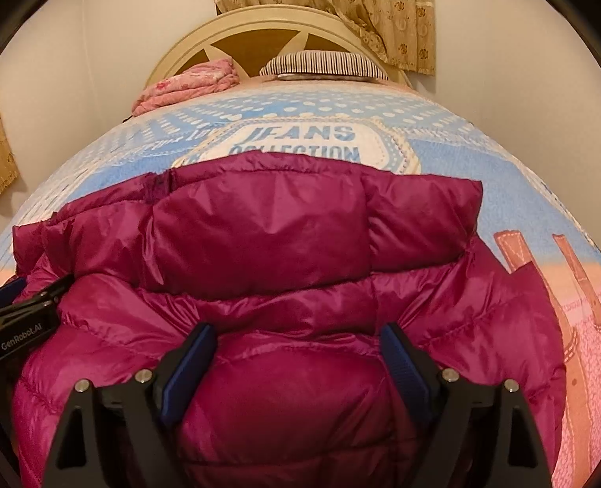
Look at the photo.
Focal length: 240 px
What's the 3D distance pixel (344, 346) to pixel (217, 281), in mm? Leave out the unit. Answer: 66
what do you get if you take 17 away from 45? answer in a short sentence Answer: 45 minus 17 is 28.
Estimate depth: pixel (217, 281). (Unit: mm) Leave out the unit. Answer: 109
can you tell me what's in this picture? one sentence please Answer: a shiny puffy quilted garment is held up by black gripper fingers in front of a bed with a blue patterned cover, a striped pillow and a rounded headboard.
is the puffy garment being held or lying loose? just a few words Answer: held by the grippers
Is the jacket at (263, 229) or is pixel (444, 172) the farther one from the camera? Answer: pixel (444, 172)
How far from pixel (272, 339) is pixel (444, 172), in mm? Leave out the unit. Answer: 282
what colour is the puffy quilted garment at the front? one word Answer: maroon
